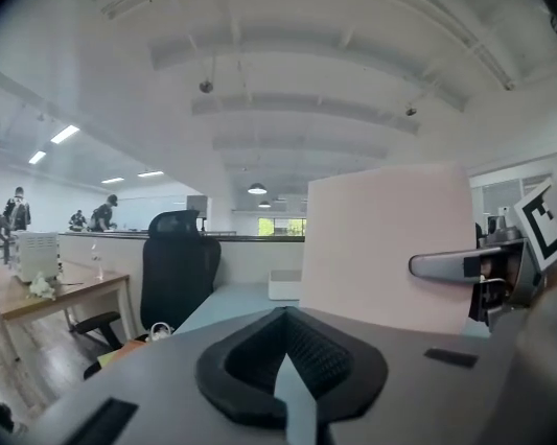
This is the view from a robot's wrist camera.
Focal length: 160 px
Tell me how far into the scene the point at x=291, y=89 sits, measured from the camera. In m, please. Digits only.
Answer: 2.40
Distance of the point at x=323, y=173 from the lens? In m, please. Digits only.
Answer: 4.93
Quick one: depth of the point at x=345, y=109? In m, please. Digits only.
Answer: 2.69
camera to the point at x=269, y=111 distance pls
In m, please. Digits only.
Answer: 2.91
